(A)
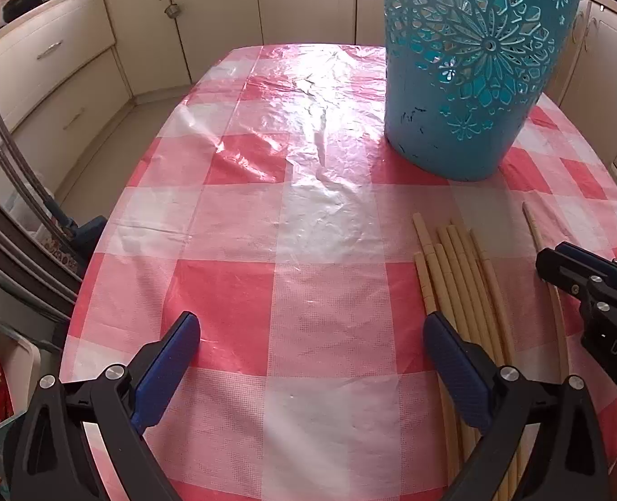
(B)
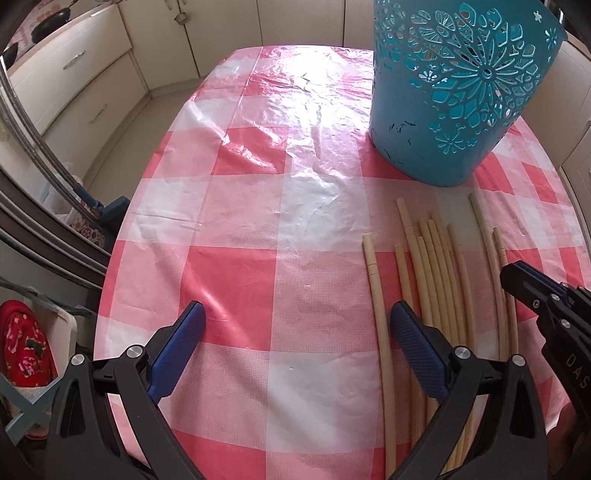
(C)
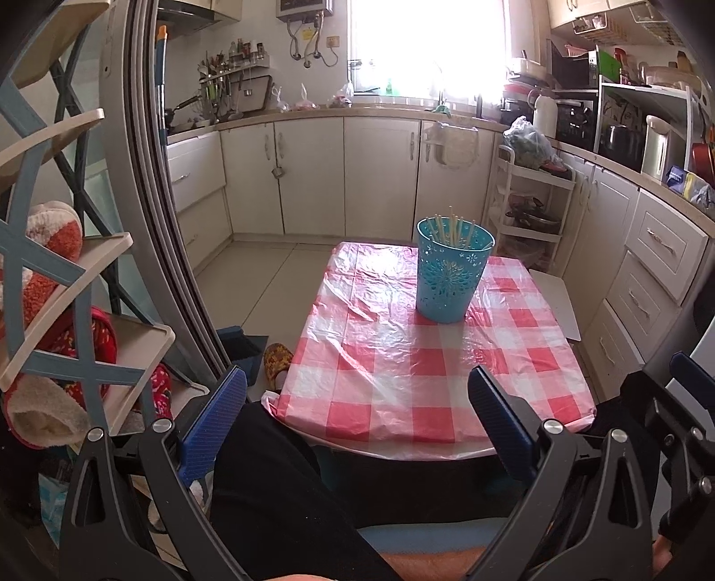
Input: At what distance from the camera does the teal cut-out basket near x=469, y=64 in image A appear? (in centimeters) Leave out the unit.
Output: 10
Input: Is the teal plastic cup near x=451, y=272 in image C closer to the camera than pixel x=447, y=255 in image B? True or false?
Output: false
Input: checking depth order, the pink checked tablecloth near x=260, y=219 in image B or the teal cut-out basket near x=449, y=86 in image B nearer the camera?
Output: teal cut-out basket
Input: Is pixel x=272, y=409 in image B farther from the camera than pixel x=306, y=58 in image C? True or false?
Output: false
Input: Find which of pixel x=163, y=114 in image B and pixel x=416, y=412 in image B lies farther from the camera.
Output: pixel x=163, y=114 in image B
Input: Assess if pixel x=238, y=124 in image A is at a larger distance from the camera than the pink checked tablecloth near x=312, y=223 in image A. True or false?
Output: true
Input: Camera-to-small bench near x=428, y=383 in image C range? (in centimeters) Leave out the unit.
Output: 37
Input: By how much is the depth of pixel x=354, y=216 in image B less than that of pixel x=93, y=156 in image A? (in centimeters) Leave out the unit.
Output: 77
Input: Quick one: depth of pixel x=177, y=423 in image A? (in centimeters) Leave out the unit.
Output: 9
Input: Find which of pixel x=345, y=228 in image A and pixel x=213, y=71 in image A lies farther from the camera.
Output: pixel x=213, y=71 in image A
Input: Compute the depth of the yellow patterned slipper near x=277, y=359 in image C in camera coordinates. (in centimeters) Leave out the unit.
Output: 82
